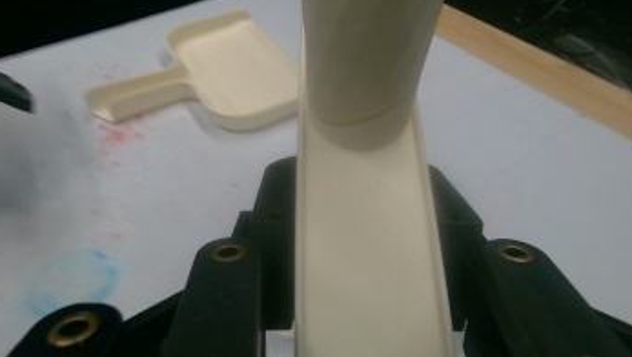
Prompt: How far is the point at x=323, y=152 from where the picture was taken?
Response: Estimated at 3.5 in.

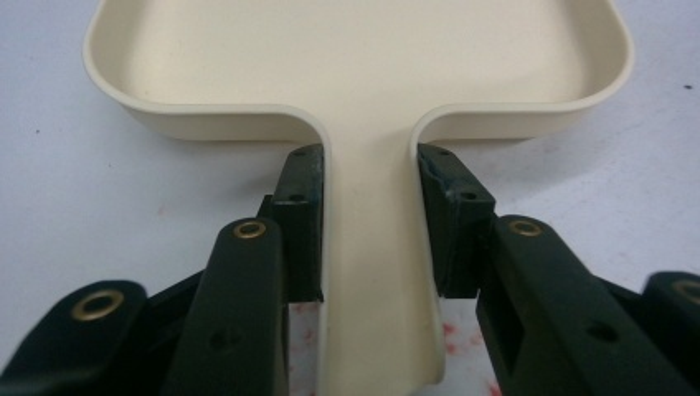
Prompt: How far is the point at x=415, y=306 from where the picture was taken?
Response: Estimated at 4.1 in.

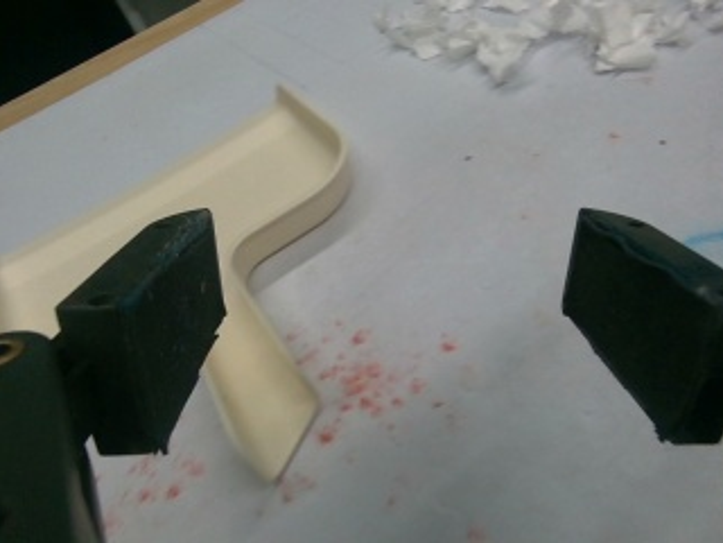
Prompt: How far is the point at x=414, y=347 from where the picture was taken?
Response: Estimated at 6.8 in.

